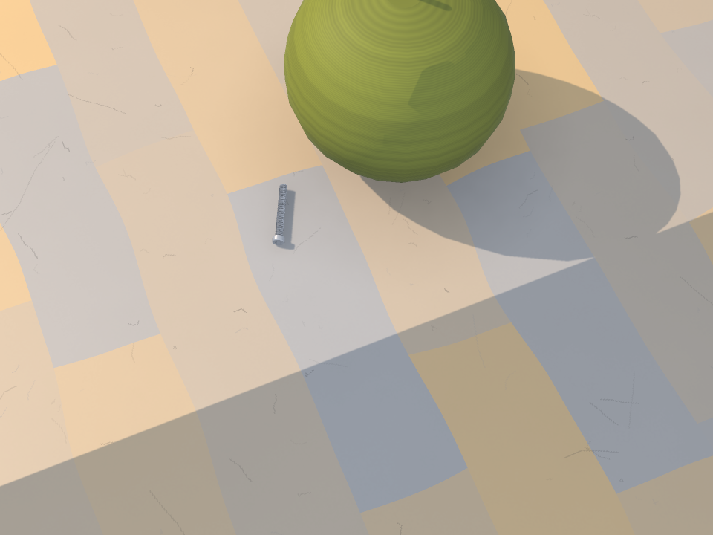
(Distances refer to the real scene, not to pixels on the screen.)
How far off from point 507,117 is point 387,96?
8.9 cm

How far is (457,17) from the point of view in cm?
36.2

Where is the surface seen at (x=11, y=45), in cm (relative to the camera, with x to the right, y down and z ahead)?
(-14.0, -9.0, 44.7)

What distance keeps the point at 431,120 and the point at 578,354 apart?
0.097m

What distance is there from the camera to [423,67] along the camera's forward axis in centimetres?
35.6

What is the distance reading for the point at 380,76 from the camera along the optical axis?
357mm

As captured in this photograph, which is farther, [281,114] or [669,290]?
[281,114]

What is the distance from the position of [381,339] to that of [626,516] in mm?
101

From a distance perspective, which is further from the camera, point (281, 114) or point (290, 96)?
point (281, 114)

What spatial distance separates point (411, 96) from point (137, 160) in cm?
12.1

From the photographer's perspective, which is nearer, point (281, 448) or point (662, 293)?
point (281, 448)

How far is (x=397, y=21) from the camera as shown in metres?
0.358

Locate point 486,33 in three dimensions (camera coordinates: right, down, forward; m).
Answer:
(0.044, -0.078, 0.367)

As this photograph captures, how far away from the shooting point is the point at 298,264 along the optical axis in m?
0.400

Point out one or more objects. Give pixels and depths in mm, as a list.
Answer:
- bolt [280, 216]: 406 mm

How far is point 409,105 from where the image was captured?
359mm

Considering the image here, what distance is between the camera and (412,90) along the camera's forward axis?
1.173 feet

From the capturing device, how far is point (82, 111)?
43.2 cm
